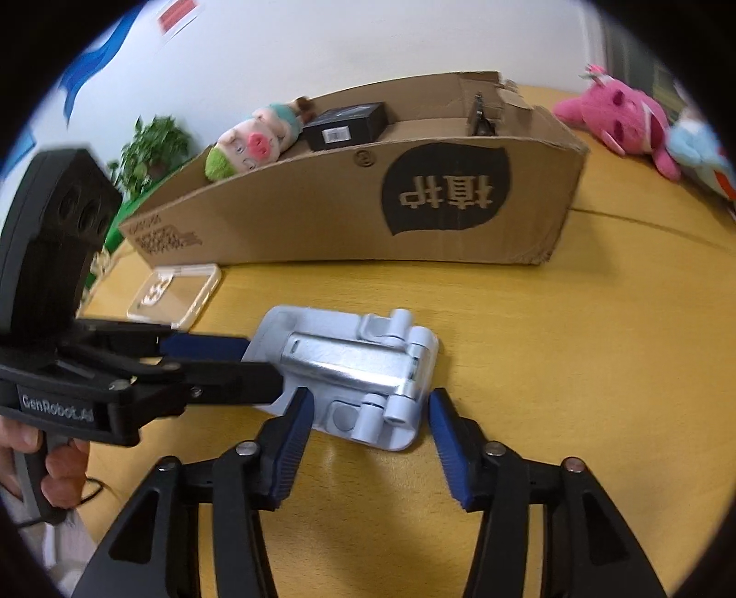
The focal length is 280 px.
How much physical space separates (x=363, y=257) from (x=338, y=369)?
8.5 cm

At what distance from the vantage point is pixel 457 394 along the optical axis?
126 mm

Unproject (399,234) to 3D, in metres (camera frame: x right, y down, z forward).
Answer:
(0.016, -0.048, 0.157)

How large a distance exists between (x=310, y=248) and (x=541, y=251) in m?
0.15

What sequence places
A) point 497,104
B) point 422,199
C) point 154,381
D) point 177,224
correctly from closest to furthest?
point 154,381
point 422,199
point 177,224
point 497,104

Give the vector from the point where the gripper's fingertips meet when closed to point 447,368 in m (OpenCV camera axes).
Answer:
(0.037, -0.012, 0.006)

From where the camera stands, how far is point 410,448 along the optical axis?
11.7 cm

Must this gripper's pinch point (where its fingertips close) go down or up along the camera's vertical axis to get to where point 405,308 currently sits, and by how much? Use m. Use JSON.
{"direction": "up", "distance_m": 0.043}

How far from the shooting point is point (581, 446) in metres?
0.09

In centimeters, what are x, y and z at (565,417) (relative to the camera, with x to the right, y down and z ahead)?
(9.0, 4.6, 10.3)

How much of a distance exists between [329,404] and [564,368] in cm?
11.7

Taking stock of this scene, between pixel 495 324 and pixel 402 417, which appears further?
pixel 495 324

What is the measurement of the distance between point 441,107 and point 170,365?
0.46m

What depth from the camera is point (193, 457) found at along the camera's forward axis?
0.449 feet

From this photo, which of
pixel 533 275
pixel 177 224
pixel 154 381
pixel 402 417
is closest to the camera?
pixel 154 381

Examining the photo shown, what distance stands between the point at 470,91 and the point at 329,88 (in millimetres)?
707

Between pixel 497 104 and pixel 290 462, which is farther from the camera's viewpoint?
pixel 497 104

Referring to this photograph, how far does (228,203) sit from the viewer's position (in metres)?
0.16

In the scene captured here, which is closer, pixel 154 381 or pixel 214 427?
pixel 154 381

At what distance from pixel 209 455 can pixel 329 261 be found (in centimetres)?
15.5

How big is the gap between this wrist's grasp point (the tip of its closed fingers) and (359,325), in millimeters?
36

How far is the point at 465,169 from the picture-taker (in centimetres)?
11.0

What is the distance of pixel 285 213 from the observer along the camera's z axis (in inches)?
6.33

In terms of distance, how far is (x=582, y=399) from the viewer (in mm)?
105

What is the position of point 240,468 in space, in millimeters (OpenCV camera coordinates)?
(-36, 42, 66)

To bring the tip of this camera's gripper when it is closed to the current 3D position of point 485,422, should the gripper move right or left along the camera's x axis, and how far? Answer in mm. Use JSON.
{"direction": "right", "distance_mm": 50}

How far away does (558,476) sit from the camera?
0.206ft
